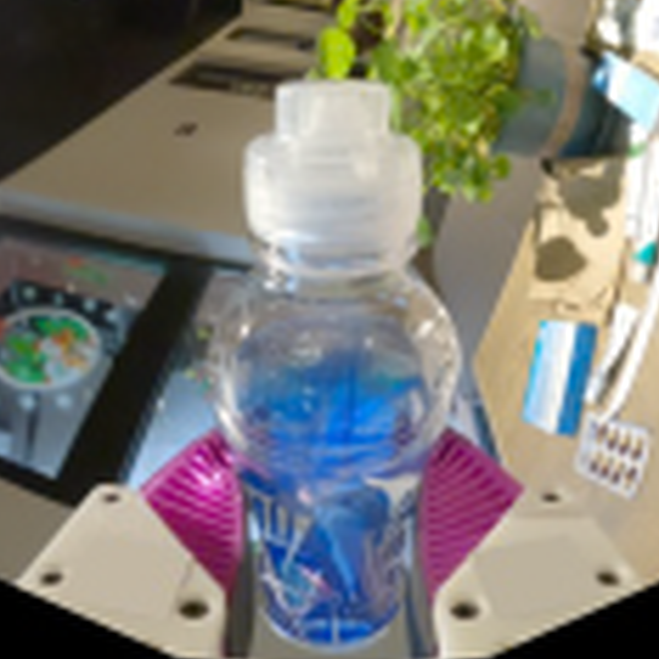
Depth reading at the table at (x=498, y=374) in m? Answer in JSON.
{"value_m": 0.62}
am i right that the leafy green plant at (x=453, y=42) is further from camera than the dark tray at (x=25, y=346)
Answer in JSON.
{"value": false}
What depth does the camera see the surface at (x=537, y=340) at in m? Answer in JSON.
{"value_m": 0.47}
How distant is the table at (x=498, y=374) from the dark tray at (x=25, y=346) in m? Answer in JSON.
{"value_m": 1.37}
I'm checking: the surface at (x=515, y=36) further than 0.23 m from the camera? Answer in JSON.
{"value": true}
I want the one farther from the camera, the surface at (x=121, y=306) or the surface at (x=205, y=171). Answer in JSON.
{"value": "surface at (x=205, y=171)"}
Looking at this photo, would you say the surface at (x=53, y=143) is nearer to the camera than the surface at (x=42, y=312)? Answer in JSON.
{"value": false}
From the camera, how far is the surface at (x=98, y=357) in m? Answer in JSON.
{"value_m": 1.39}
